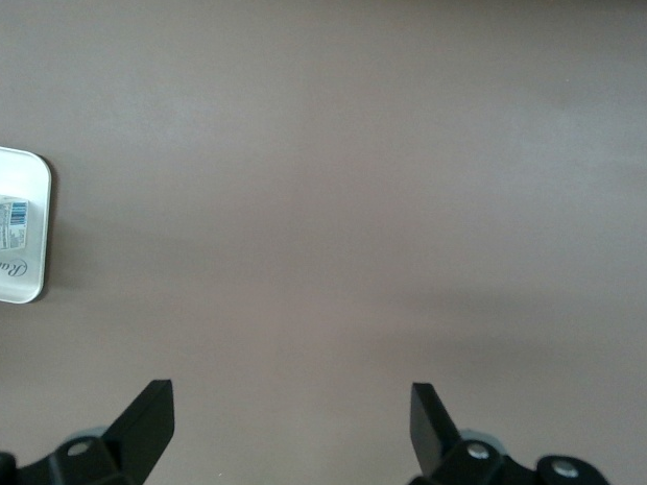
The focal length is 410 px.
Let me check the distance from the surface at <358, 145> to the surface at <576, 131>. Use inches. 11.9 inches
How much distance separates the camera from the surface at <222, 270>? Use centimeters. 58.3 centimeters
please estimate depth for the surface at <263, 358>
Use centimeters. 60.1 centimeters
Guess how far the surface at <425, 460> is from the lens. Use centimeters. 12.6 centimeters
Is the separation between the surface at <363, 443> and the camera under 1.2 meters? yes
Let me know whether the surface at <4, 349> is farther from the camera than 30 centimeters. yes
